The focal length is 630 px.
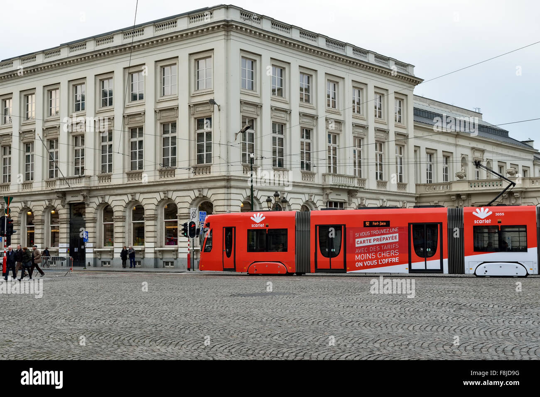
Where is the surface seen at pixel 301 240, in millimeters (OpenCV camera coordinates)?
(1449, 1929, 29000)

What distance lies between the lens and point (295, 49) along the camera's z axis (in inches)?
1738

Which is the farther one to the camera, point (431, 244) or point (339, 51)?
point (339, 51)

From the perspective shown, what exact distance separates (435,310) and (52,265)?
117ft

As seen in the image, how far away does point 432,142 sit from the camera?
195ft

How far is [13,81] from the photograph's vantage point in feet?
169

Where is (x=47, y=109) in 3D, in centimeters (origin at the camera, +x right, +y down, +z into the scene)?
(-1758, -709, 4969)

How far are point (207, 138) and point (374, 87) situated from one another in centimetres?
1652

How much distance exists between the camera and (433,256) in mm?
27359

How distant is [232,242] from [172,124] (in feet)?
51.4

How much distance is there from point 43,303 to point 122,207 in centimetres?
2854

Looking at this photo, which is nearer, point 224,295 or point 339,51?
point 224,295

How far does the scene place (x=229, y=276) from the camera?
29.2m

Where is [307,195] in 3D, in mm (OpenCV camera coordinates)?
(2586, -188, 43656)

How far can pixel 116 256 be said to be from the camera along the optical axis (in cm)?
4509

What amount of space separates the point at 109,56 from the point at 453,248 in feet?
98.1

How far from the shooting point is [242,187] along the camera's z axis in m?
40.4

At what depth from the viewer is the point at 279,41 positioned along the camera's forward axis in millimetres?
43000

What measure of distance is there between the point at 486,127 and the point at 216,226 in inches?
1997

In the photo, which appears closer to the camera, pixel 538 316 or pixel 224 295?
pixel 538 316

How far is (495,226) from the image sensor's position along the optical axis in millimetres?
26906
